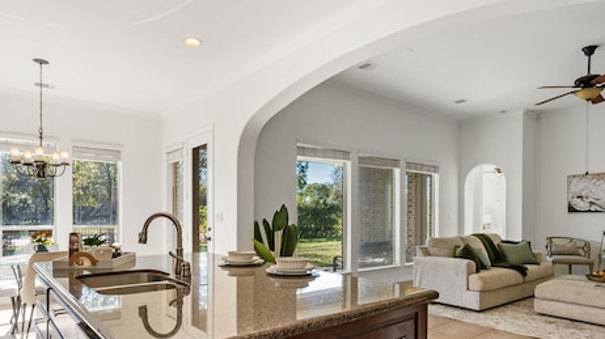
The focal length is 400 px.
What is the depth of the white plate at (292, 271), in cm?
201.5
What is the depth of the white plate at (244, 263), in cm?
242.8
